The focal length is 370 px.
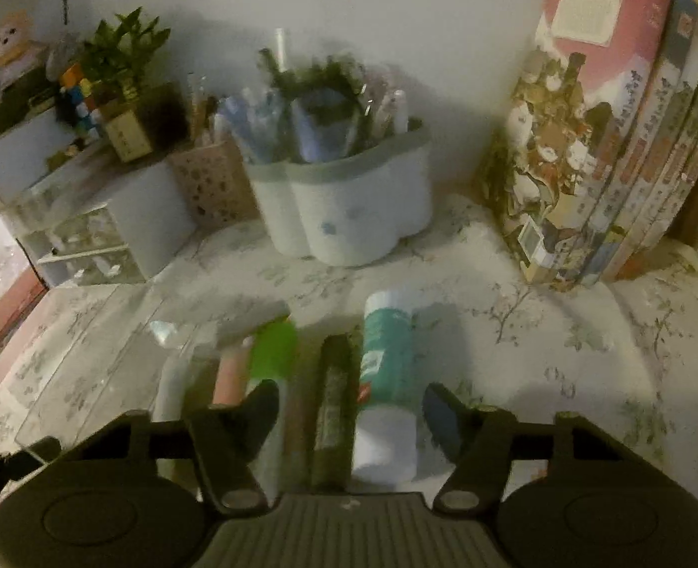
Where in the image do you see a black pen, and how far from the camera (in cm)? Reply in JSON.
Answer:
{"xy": [330, 406], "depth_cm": 18.4}

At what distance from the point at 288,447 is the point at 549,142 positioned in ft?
0.837

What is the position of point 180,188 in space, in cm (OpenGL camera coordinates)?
(-18.7, 10.7, -37.6)

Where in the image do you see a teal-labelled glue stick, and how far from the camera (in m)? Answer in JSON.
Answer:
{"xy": [387, 386], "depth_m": 0.174}

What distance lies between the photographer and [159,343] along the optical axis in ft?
0.882

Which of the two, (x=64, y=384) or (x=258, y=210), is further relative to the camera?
(x=258, y=210)

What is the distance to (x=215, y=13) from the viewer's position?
0.968ft

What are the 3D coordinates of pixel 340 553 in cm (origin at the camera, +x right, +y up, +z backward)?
(-0.1, -3.8, -4.3)

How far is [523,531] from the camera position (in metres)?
0.044

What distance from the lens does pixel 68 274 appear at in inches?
15.73

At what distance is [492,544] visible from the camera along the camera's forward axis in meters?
0.042

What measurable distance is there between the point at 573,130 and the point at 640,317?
0.130 metres

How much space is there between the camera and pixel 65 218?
0.992 ft

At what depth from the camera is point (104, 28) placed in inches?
10.65

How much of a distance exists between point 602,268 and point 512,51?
0.701ft

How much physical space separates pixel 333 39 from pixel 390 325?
280 millimetres

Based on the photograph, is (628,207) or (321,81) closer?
(628,207)

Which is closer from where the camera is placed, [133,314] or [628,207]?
[628,207]

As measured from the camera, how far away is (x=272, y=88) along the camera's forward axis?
0.242 m
